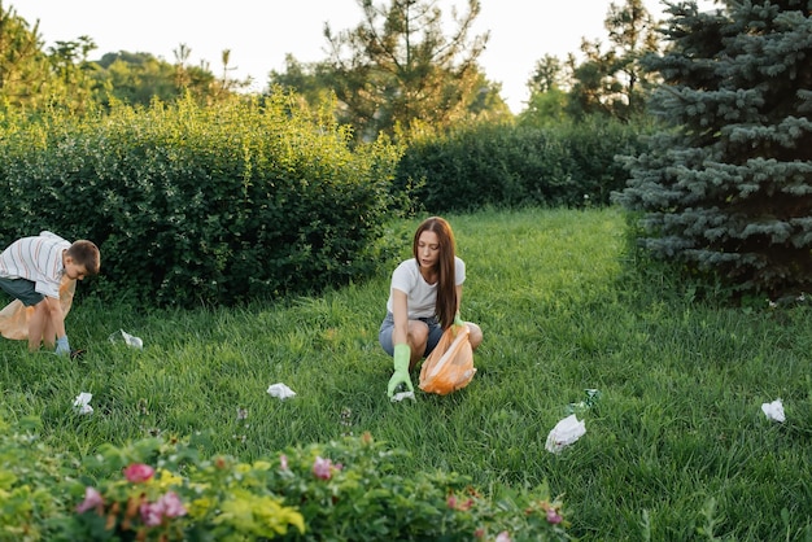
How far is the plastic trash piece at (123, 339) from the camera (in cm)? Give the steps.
Opposite edges: (108, 335), (143, 343)
Actual span ≈ 24.9 cm
Apparent span = √((143 − 108)² + (343 − 335)²) = 36 px
Focal length ≈ 740 px
Distance = focal length × actual span / apparent span = 740 × 24.9 / 36 = 511.8 cm
